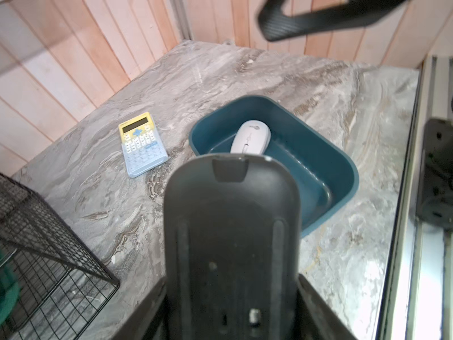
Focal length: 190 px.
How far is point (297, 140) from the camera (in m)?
0.325
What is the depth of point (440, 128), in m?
0.320
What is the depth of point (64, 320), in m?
0.250
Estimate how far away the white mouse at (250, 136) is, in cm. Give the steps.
Real size: about 6.4 cm
Edges: (235, 136), (270, 138)
Size in the image = sqrt((270 - 235)^2 + (138 - 136)^2) = 35 px
Depth = focal length * real size / size in the image = 190 * 6.4 / 35 = 34.7 cm
